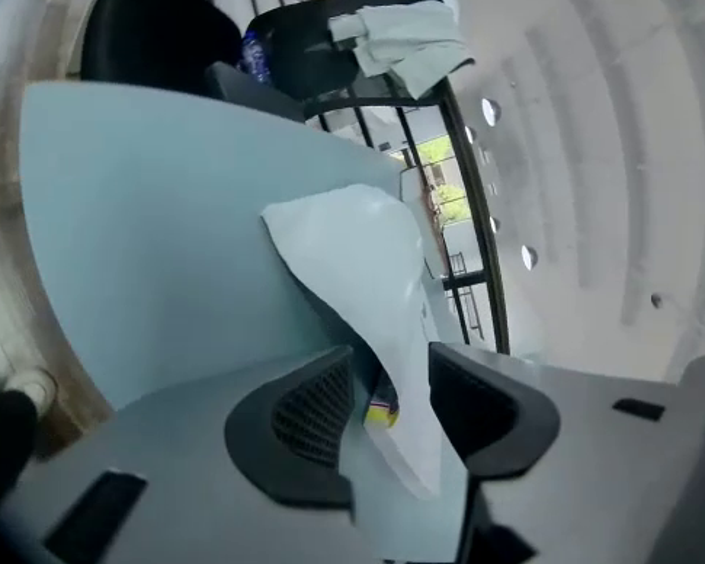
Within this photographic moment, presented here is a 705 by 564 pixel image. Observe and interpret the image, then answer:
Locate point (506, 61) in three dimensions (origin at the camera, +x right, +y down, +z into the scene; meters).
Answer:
(3.258, -4.867, 2.544)

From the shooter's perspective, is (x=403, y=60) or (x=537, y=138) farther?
(x=537, y=138)

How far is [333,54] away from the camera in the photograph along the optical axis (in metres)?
0.427

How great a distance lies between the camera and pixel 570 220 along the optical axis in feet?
9.931

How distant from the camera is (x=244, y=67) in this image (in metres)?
0.415

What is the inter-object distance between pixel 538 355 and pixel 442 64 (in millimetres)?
5075

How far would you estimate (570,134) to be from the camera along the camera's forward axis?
208.0 centimetres

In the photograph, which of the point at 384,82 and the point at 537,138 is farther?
the point at 537,138

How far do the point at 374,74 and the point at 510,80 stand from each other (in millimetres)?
5695

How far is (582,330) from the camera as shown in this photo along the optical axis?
2878 millimetres

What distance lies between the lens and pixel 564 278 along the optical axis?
3.854 meters

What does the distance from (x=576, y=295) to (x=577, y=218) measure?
1775 mm

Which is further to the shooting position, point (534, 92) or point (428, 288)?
point (534, 92)

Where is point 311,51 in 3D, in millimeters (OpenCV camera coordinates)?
(-155, -647, 427)

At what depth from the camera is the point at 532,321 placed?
3773 millimetres

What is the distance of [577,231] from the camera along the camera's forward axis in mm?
2928
